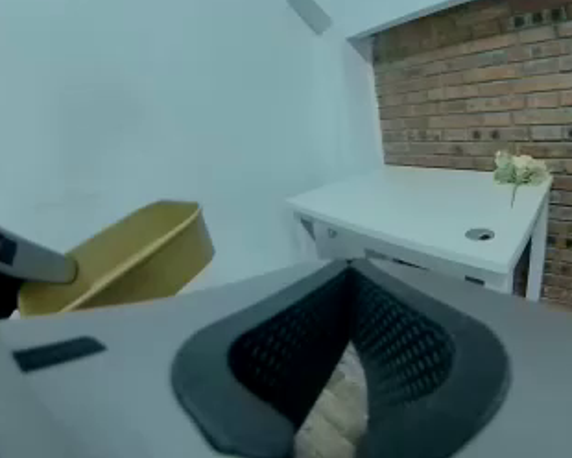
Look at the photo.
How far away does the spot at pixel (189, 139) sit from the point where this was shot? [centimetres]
approximately 103.3 centimetres

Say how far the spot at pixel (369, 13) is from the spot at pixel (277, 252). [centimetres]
approximately 115.5 centimetres

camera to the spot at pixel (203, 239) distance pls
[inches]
approximately 10.1 inches

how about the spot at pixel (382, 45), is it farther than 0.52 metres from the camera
yep

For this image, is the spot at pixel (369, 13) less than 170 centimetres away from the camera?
yep

